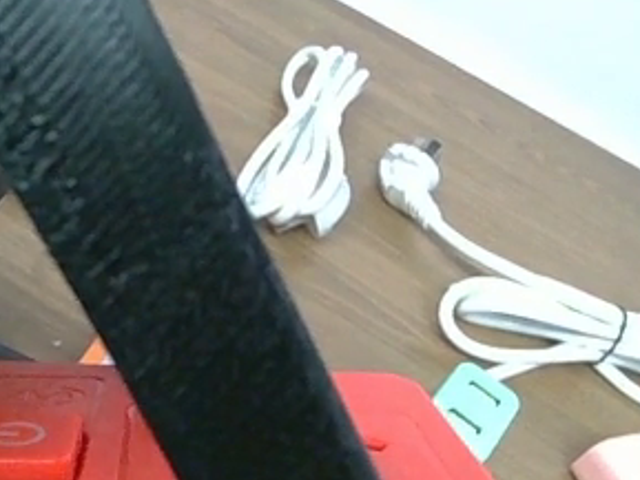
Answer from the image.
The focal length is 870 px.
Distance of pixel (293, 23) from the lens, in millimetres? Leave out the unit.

631

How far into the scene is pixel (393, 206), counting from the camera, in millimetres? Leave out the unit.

513

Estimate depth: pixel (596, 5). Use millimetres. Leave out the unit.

651

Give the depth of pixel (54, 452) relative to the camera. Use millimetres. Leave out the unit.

73

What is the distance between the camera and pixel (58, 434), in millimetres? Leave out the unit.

78

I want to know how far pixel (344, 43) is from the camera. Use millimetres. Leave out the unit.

637

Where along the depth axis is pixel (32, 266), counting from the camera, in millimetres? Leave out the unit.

371

